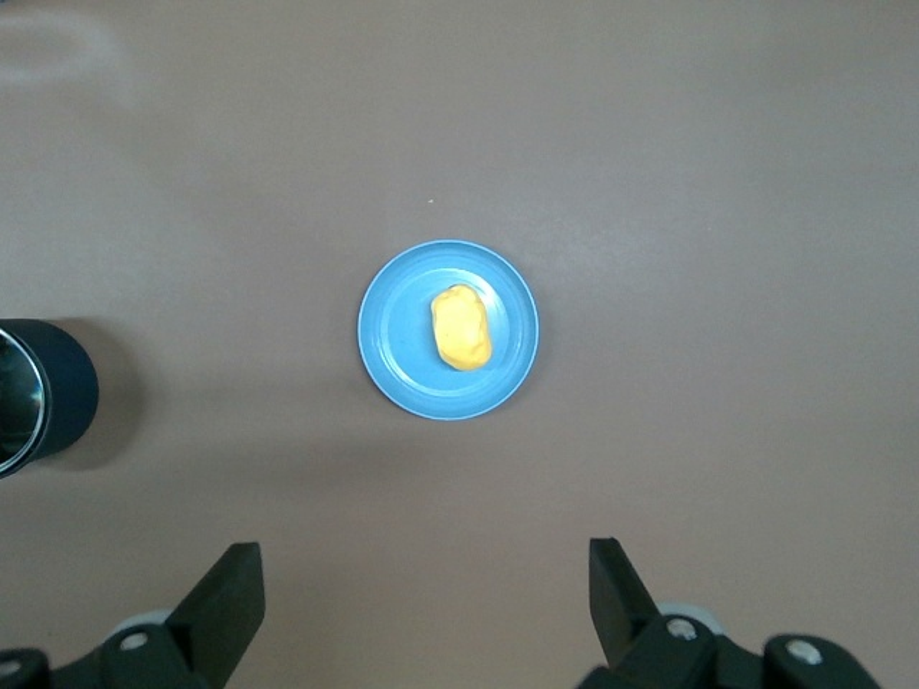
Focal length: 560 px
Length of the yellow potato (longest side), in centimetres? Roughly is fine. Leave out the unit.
9

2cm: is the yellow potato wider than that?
yes

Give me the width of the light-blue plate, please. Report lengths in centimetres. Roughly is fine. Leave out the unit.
20

